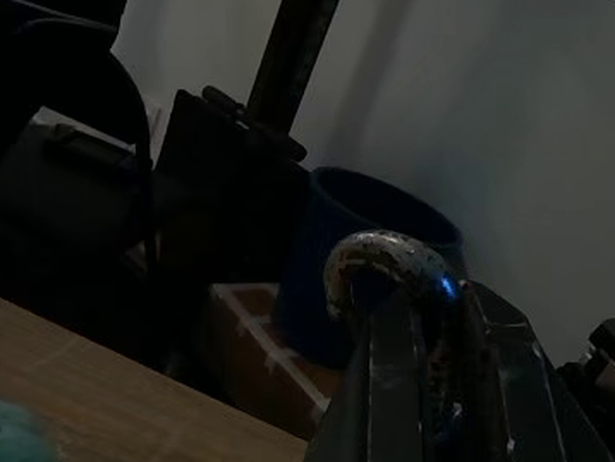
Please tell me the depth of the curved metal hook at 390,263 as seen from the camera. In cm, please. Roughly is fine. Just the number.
10
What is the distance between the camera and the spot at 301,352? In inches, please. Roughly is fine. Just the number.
47
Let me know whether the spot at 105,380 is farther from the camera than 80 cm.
No
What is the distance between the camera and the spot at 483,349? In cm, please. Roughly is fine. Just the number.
9
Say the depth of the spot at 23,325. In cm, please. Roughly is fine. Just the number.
40
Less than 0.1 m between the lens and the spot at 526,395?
Yes
